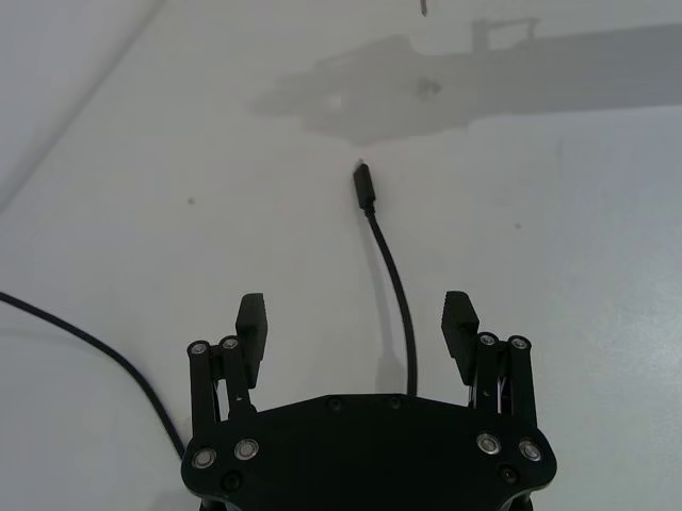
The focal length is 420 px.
<question>Identify whichever of the point at x=557, y=418 and the point at x=194, y=149 lies farther from the camera. Reply in plain English.</question>
<answer>Of the two, the point at x=557, y=418 and the point at x=194, y=149, the farther is the point at x=194, y=149.</answer>
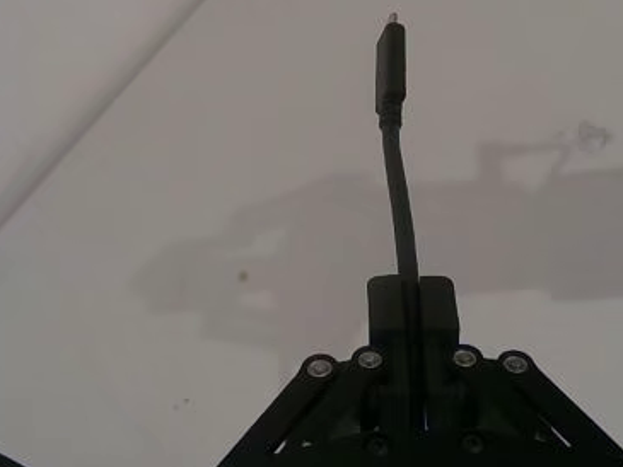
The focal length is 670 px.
<question>Identify whichever of the point at x=190, y=449 and the point at x=57, y=80 lies farther from the camera. Reply in plain English.</question>
<answer>Of the two, the point at x=190, y=449 and the point at x=57, y=80, the farther is the point at x=57, y=80.</answer>
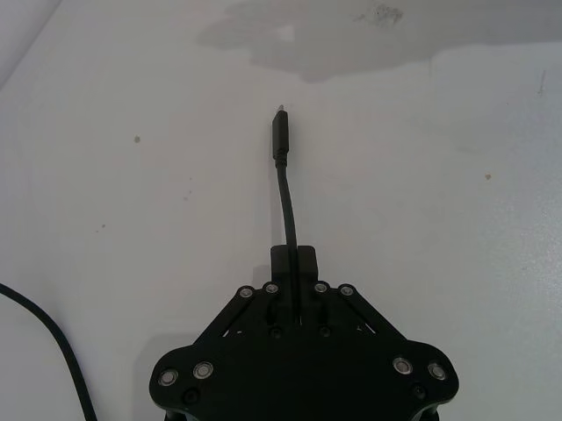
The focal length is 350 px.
<question>Identify whichever of the point at x=35, y=260 and the white counter @ x=457, y=203 lies farther from the camera. Reply in plain English.</question>
<answer>Of the two, the point at x=35, y=260 and the white counter @ x=457, y=203, the farther is the point at x=35, y=260.</answer>
